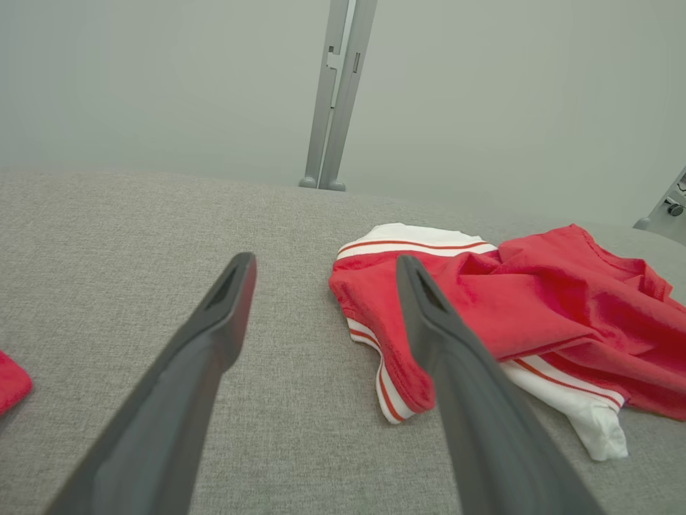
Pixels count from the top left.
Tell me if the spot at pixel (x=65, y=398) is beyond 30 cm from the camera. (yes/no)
no
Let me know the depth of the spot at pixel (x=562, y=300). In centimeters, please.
26.5 cm.
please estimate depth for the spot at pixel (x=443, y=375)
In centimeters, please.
Around 7.5 cm.
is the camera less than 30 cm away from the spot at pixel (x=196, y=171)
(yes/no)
no
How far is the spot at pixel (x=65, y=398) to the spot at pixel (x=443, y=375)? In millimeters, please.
It comes to 209 mm.
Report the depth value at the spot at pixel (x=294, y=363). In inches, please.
Looks like 9.0 in.
